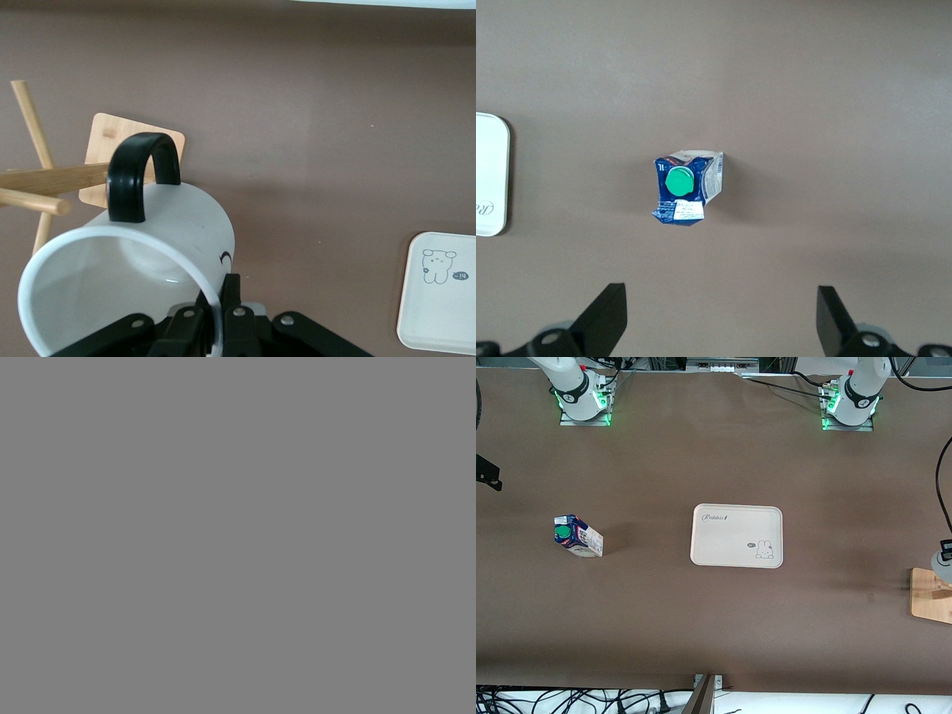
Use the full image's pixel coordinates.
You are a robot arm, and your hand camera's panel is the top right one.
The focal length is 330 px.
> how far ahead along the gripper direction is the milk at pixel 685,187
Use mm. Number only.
206
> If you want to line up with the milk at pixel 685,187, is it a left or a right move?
left
